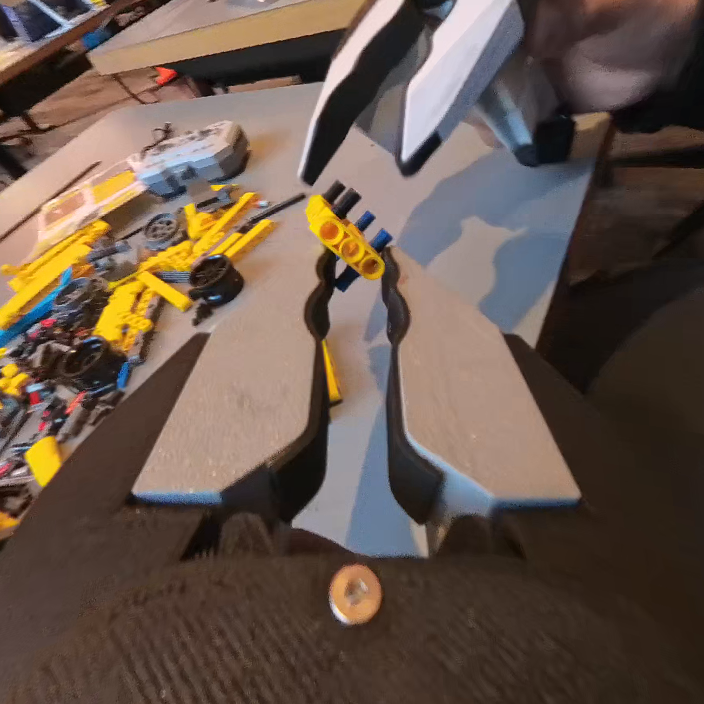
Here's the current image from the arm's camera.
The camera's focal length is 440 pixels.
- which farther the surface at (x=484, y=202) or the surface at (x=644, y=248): the surface at (x=644, y=248)
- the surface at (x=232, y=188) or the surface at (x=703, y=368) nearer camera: the surface at (x=703, y=368)
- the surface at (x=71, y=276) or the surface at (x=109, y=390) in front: the surface at (x=109, y=390)
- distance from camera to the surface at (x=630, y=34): 0.173 m
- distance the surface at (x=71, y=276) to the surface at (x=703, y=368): 0.451 m
